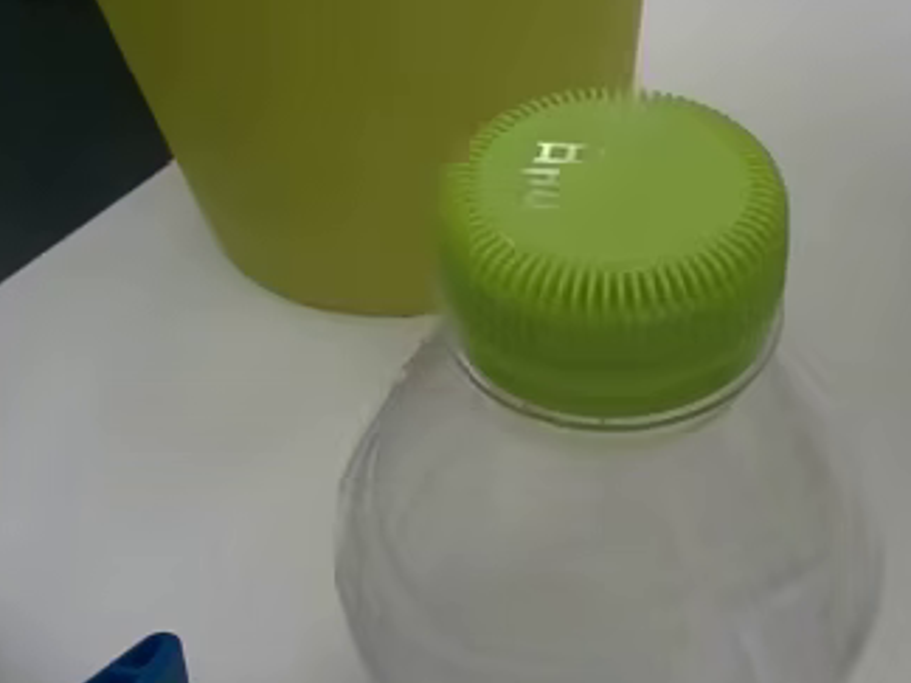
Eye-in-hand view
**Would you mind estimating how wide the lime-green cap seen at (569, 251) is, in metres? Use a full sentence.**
In reality, the lime-green cap seen at (569, 251) is 0.029 metres wide.

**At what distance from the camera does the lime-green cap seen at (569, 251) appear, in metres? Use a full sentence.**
Relative to the camera, the lime-green cap seen at (569, 251) sits at a depth of 0.090 metres.

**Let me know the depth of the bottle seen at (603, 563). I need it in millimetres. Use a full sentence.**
The camera is separated from the bottle seen at (603, 563) by 108 millimetres.

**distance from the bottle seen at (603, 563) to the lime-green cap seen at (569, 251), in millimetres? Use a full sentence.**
The direct distance between the bottle seen at (603, 563) and the lime-green cap seen at (569, 251) works out to 34 millimetres.

